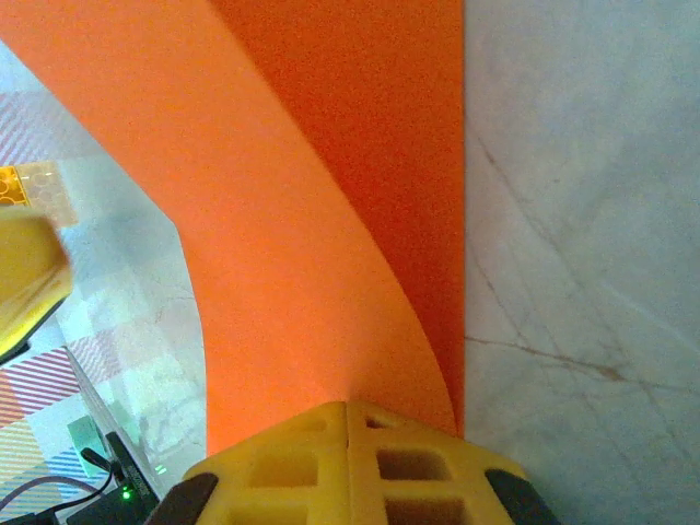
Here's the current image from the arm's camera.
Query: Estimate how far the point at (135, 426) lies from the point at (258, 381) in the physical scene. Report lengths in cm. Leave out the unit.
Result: 28.4
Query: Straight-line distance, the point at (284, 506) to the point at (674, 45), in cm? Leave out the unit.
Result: 5.8
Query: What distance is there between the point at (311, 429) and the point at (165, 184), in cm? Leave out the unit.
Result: 7.1
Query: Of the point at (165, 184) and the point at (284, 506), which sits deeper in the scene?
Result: point at (165, 184)
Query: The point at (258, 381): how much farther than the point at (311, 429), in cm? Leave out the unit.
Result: 3.9
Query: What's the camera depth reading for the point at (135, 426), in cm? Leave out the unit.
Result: 33.4
